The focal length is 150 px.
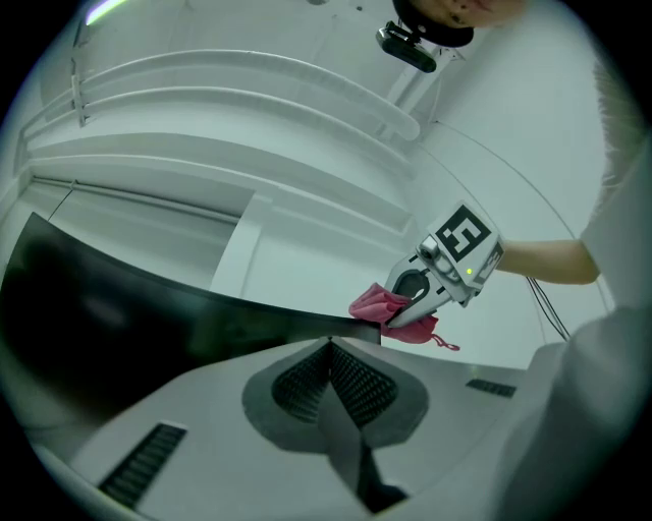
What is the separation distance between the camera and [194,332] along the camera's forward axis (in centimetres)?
10.6

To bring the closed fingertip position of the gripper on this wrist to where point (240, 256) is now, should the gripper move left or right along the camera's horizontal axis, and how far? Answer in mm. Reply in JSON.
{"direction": "left", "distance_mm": 296}

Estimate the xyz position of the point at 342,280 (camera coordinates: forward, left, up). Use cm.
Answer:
(63.4, -6.8, -8.0)

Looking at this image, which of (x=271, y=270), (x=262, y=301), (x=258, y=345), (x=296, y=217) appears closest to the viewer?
(x=258, y=345)

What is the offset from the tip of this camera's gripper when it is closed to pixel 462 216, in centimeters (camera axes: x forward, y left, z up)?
(3.9, -15.8, 10.9)

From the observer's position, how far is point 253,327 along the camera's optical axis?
0.134 metres

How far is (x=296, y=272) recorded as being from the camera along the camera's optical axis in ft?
1.856

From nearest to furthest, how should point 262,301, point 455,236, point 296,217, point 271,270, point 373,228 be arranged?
1. point 455,236
2. point 262,301
3. point 271,270
4. point 296,217
5. point 373,228

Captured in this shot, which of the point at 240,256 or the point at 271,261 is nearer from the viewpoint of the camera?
the point at 240,256

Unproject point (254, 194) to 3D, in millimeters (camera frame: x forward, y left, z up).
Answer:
(632, 330, 304)

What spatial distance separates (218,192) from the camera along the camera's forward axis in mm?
628

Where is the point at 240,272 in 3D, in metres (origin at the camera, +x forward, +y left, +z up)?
(0.455, 0.274, -0.035)

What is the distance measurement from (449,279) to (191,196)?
1.052 m

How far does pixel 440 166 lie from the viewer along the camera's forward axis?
884 mm

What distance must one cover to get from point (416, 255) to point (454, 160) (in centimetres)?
118.3

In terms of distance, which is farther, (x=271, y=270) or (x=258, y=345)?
(x=271, y=270)

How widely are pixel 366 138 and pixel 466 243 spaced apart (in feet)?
2.449

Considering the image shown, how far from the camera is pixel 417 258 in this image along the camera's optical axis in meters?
0.220

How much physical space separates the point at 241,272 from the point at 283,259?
0.161 m

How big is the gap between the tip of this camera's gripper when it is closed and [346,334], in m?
0.081

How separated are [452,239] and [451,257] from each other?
0.90 inches

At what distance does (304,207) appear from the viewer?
752mm

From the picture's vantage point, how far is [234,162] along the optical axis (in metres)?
0.678

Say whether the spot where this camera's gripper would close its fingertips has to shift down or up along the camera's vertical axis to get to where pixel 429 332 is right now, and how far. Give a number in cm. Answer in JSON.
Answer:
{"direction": "down", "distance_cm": 6.4}

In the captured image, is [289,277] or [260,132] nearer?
[289,277]

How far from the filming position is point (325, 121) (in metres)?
0.555

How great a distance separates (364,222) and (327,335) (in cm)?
83.5
